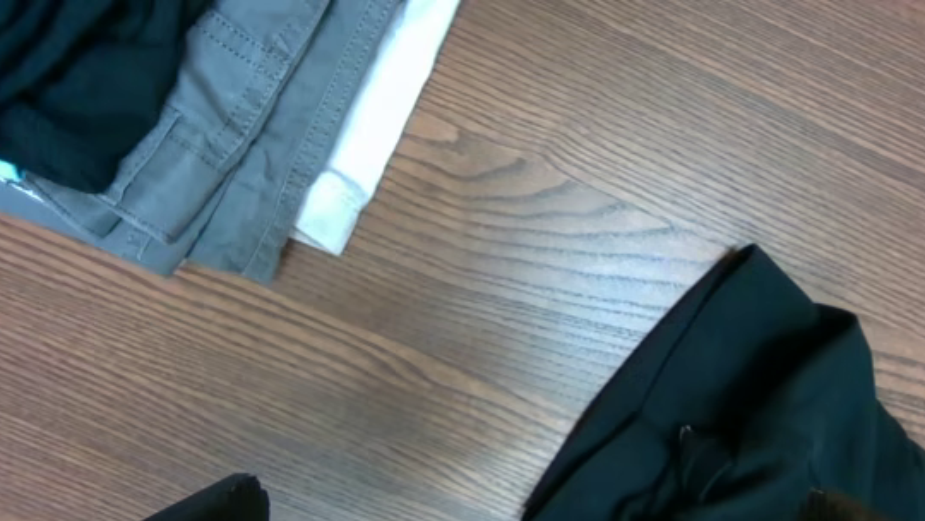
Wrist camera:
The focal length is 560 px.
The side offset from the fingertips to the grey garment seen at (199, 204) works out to 5.7 inches to the left.
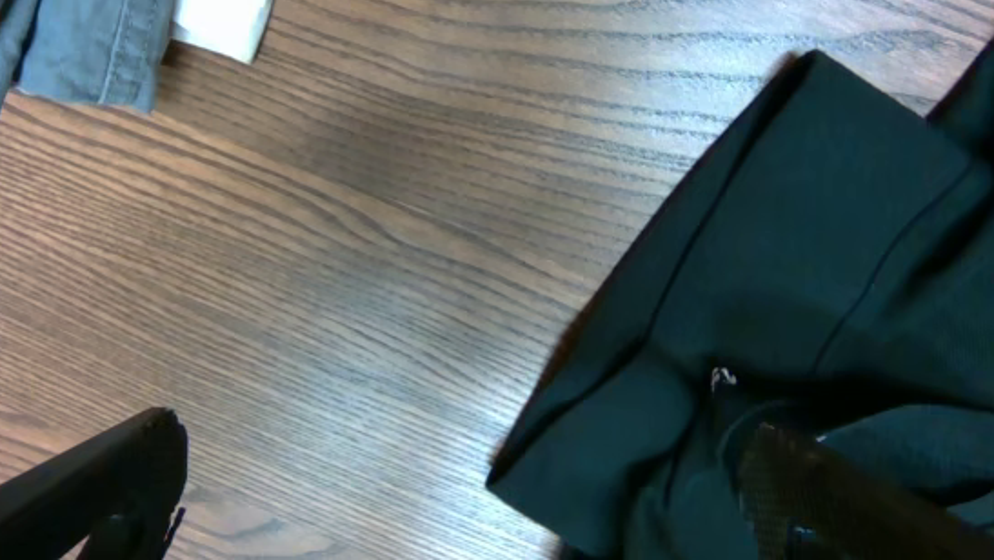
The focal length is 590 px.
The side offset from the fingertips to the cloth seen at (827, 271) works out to 4.9 inches to the right.
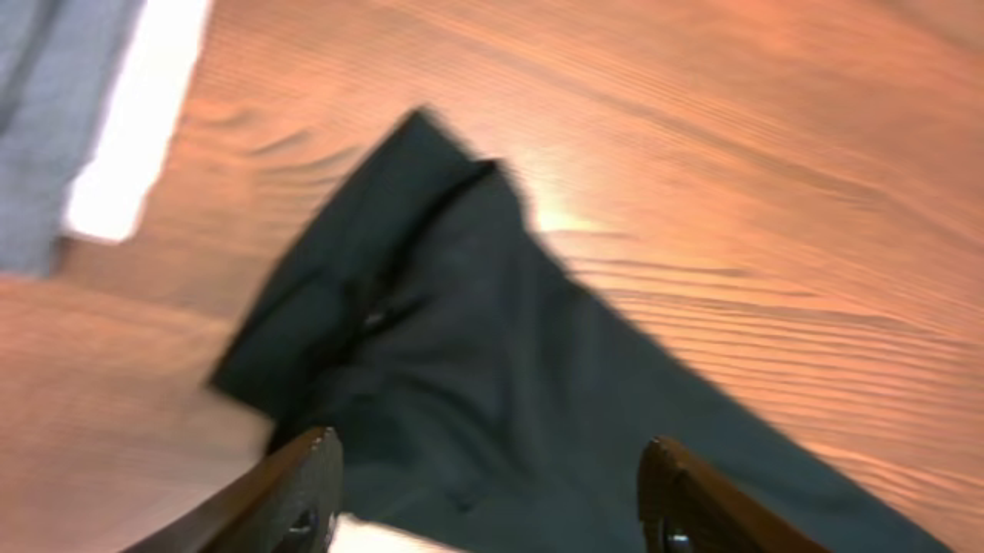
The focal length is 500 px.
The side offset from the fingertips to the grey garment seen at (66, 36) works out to 7.8 inches to the left.
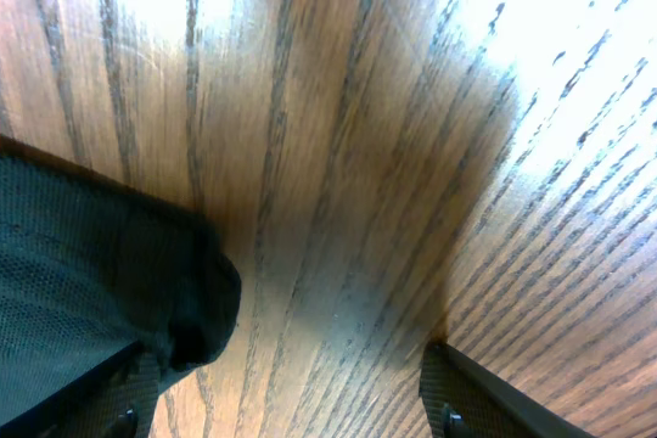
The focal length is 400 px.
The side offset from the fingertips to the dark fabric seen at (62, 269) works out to 1.7 inches to the left.
